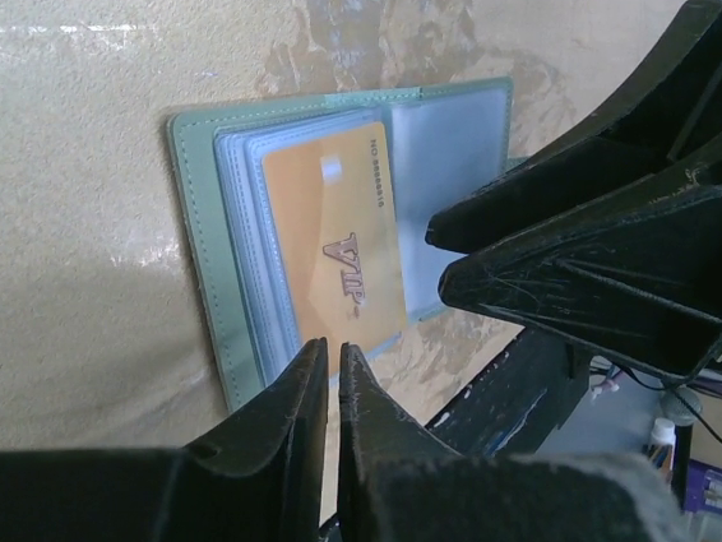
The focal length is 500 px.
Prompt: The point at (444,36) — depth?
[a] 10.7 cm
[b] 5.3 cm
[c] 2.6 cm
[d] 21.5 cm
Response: d

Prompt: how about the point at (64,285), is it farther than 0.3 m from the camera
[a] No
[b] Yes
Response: a

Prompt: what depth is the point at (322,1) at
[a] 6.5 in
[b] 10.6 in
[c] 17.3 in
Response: a

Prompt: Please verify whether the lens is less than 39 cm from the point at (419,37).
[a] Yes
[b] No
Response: a

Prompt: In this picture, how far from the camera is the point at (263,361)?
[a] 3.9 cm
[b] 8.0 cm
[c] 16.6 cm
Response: c

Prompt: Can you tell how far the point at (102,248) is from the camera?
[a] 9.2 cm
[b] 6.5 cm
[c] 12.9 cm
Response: c

